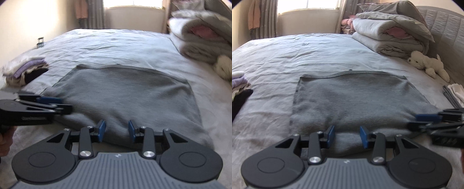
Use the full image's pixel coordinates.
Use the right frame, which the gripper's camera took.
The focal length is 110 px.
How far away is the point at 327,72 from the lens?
0.322 metres

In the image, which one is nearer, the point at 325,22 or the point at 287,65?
the point at 287,65

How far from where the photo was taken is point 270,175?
0.038 meters

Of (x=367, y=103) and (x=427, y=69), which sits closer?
(x=367, y=103)

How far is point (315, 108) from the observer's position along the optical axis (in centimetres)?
19.6

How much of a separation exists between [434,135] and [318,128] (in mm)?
173

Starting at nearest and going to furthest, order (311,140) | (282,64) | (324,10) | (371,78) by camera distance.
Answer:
(311,140), (371,78), (282,64), (324,10)

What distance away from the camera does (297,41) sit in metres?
0.684

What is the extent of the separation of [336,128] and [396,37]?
699 millimetres

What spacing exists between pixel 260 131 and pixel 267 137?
23 mm

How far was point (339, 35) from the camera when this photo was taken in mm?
1062

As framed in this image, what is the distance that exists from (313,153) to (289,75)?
0.290 metres

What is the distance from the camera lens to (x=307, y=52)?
0.465 m

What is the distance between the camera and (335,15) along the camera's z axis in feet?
5.622

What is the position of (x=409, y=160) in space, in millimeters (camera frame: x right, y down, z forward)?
(40, 37, 53)

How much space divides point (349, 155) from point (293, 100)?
157 millimetres

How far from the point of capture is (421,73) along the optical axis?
0.466 m

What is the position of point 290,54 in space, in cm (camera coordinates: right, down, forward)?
(-27.5, -23.7, 44.5)

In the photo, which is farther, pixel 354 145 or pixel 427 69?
pixel 427 69

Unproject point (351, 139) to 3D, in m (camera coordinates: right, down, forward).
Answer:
(0.007, 0.053, 0.150)

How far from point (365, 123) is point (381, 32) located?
24.22 inches

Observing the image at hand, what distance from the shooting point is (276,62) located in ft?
1.184

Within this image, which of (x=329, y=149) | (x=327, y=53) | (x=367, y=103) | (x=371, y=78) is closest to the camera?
(x=329, y=149)
